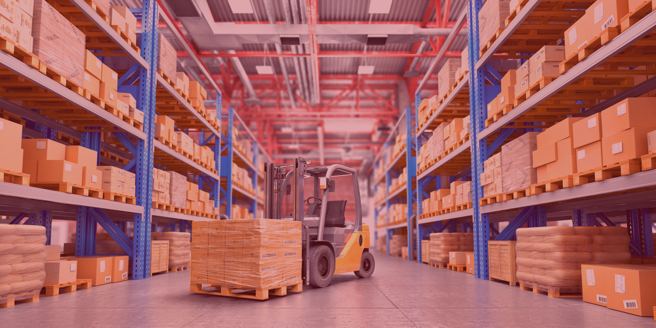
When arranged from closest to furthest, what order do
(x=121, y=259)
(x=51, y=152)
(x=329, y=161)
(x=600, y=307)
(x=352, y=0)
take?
1. (x=600, y=307)
2. (x=51, y=152)
3. (x=121, y=259)
4. (x=352, y=0)
5. (x=329, y=161)

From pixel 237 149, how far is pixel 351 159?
54.7 feet

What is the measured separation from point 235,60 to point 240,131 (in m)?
9.19

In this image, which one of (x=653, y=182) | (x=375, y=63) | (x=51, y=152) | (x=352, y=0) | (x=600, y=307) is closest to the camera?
(x=653, y=182)

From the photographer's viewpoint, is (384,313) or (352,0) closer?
(384,313)

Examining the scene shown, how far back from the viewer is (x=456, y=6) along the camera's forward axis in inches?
512

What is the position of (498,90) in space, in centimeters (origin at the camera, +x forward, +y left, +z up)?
(749, -294, 126)

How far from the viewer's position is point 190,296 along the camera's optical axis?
17.0 ft

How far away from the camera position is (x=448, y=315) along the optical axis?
394 cm

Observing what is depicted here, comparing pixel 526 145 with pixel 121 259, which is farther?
pixel 121 259

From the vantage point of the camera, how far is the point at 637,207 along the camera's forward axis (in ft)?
21.3

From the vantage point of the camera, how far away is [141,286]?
6254 mm

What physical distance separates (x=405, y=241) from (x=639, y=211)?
9.23 metres

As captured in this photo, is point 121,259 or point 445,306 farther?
point 121,259

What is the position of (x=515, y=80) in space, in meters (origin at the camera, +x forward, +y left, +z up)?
(6.38, -2.76, 1.23)

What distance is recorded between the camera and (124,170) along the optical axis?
7.22 m

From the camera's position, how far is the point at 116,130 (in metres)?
7.44

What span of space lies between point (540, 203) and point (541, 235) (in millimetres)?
446

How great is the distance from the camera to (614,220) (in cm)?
1087

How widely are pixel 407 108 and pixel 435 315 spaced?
1069 centimetres

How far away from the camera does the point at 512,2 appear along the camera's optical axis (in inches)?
241

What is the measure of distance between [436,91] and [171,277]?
51.3 feet

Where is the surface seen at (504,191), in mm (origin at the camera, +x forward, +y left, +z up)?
(6410, -2605, -412)
